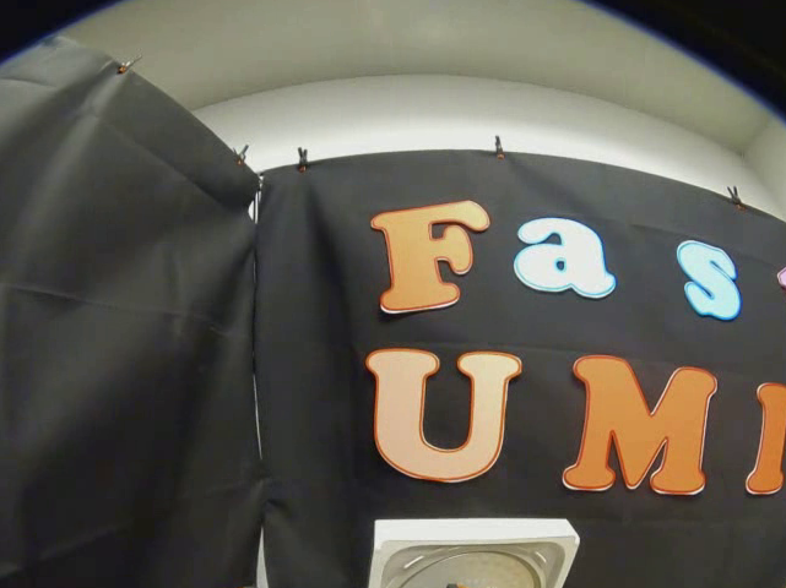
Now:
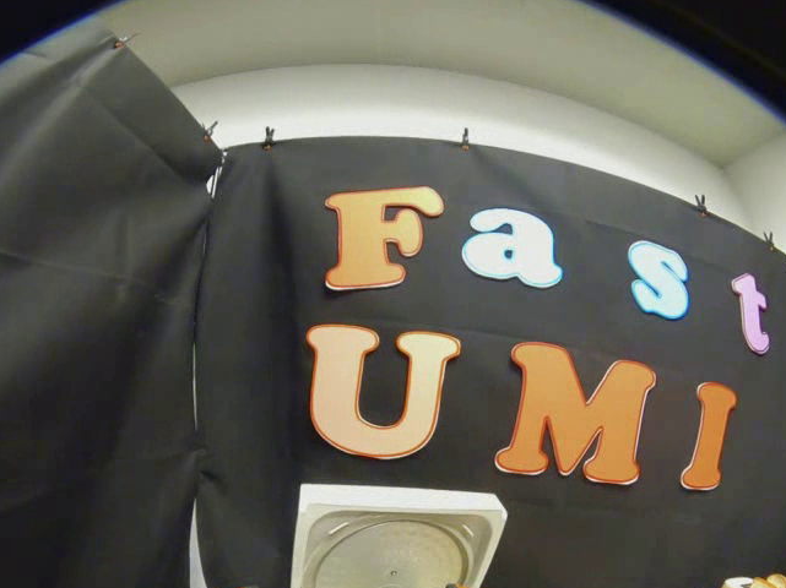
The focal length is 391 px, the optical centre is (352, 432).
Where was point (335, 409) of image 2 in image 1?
[399, 434]
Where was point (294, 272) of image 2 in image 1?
[348, 297]
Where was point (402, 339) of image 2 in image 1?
[463, 361]
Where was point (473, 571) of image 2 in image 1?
out of view
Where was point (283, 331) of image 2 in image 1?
[342, 358]
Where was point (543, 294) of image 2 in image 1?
[599, 304]
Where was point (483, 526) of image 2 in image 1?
[556, 551]
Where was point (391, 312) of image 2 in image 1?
[449, 333]
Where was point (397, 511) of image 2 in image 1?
[472, 544]
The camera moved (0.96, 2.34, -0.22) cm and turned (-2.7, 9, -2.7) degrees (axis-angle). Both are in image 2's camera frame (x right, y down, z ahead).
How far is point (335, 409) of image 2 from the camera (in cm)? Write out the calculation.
Same point in image 1: (399, 434)
Lens distortion: small
With the camera's turn undone = (399, 434) rotated by (2.7, -9, 2.7) degrees = (338, 416)
Disparity in y = 416 - 409 = 7 px, too small to triangulate
Depth by eye ≈ 86.1 cm
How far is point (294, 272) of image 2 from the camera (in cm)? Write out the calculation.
Same point in image 1: (348, 297)
Lens distortion: too large to triangulate
Depth by eye ≈ 85.4 cm
